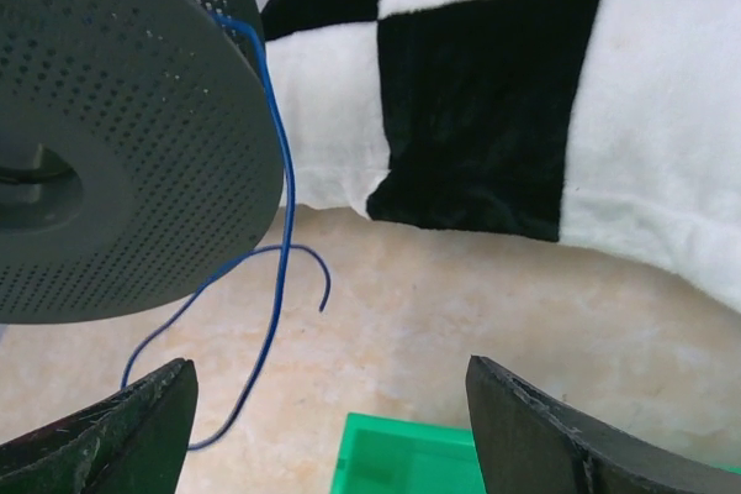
Seen from the camera, would moving leftward make the gripper's sideways miss of the black two-flanged spool at pixel (52, 166) worse?
[A] yes
[B] no
=> [B]
Suppose I mirror this picture across its vertical axis. Would the black two-flanged spool at pixel (52, 166) then appear on the right or left?
[A] left
[B] right
=> [B]
